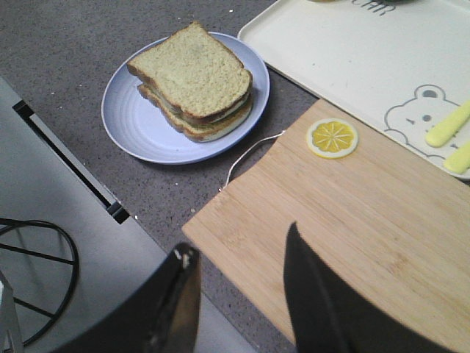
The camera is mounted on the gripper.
What left-right shift would put the TCP in line with the sandwich near (193, 77)? No need to be exact. Tell me briefly.
Answer: Something like 0.05 m to the left.
Please say if the bread near (198, 132) is on the left or right of the tool. Tell me briefly.
Answer: Pretty sure it's left.
What up/down adjustment of the end effector, in its own frame, centers it on the sandwich near (193, 77)? No need to be exact. Tell me briefly.
Answer: The sandwich near (193, 77) is 0.02 m up.
